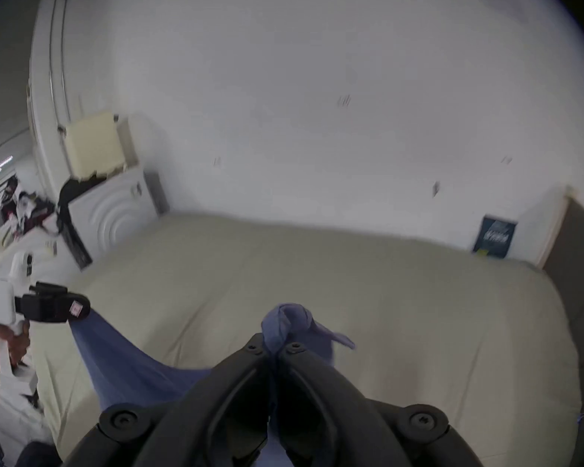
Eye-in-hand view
Determine whether the spot at pixel (96, 246) or the spot at pixel (425, 341) is closer to the camera. Return JSON.
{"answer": "spot at pixel (425, 341)"}
For the log: distance between the spot at pixel (234, 117) and the spot at pixel (140, 157)? Use centimeters. Return JSON.
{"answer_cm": 100.7}
Now determine: the spot at pixel (194, 132) or the spot at pixel (234, 117), which is farther from the camera? Return JSON.
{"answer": "spot at pixel (194, 132)"}
Give me the range from the camera to the spot at pixel (372, 221). Use centimeters. Return JSON.
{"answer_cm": 82.9}
I'd like the distance from the camera to the spot at pixel (140, 157). Use centimeters. Return JSON.
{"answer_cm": 128.7}
Say the depth of the spot at pixel (400, 231). Use centimeters. Return JSON.
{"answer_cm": 78.9}
What is the direct line distance between the spot at pixel (372, 221) and the spot at pixel (425, 341)? Use centimeters. Return JSON.
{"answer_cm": 54.3}
